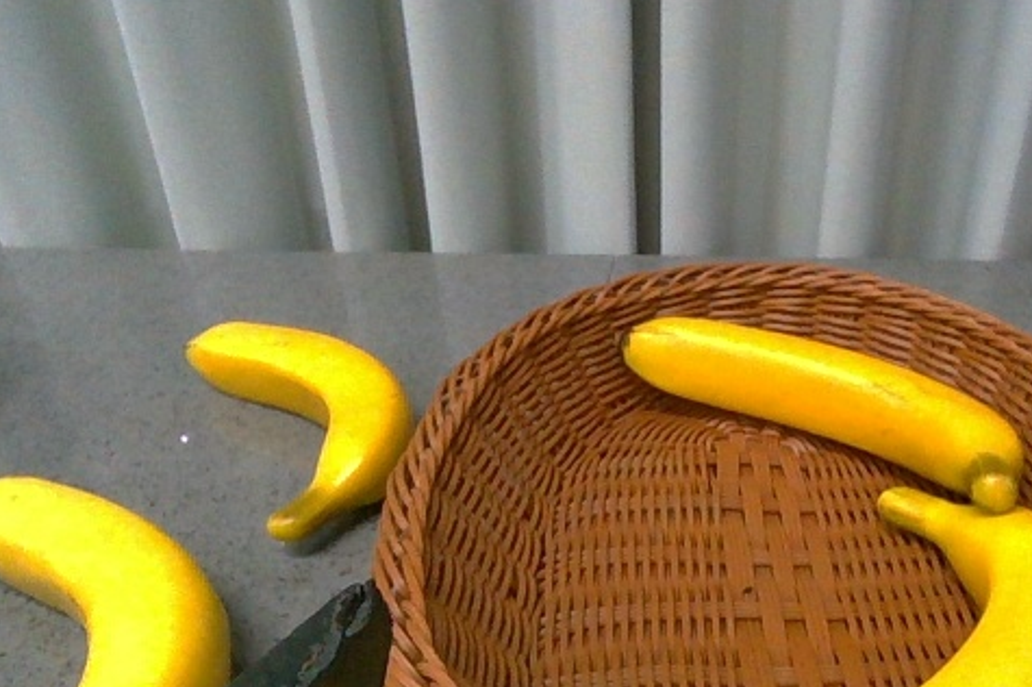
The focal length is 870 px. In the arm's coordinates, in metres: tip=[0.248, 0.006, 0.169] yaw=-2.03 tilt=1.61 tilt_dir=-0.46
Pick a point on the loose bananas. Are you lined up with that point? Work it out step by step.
Loose bananas: pixel (96, 622)
Going straight down, the gripper lands: below the picture
Gap right in the picture ≈ -0.179 m
Gap up in the picture ≈ 0.122 m
Picture right, in the arm's axes = (cos(yaw), sin(yaw)) = (cos(-2.03), sin(-2.03)) = (-0.443, -0.896)
Picture up, in the arm's axes = (-sin(yaw), cos(yaw)) = (0.896, -0.443)
Move = gap right × picture right + gap up × picture up = -0.179 × (-0.443, -0.896) + 0.122 × (0.896, -0.443) = (0.189, 0.106) m
New position = tip + move = (0.248, 0.006) + (0.189, 0.106) = (0.437, 0.112) m
Length of the move = √(0.189² + 0.106²) = 0.217 m
Lined up (within 0.02 m)? 0.217 ≥ 0.02, so no
